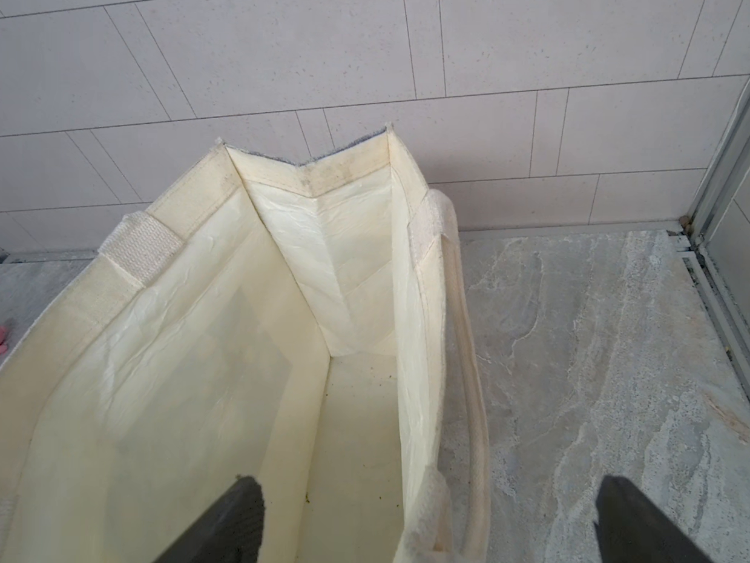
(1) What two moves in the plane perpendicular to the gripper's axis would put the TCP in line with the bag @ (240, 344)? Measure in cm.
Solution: left 16.7 cm and down 12.9 cm
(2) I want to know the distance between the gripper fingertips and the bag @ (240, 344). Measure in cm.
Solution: 30.6 cm
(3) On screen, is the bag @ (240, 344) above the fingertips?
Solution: yes
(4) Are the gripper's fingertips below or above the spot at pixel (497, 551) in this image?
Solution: above
